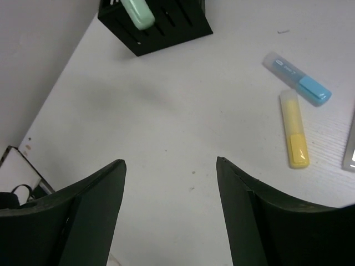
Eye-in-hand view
Query: lateral offset of the blue marker at (x=299, y=79) from the gripper fingers (mm)?
Result: 186 to the right
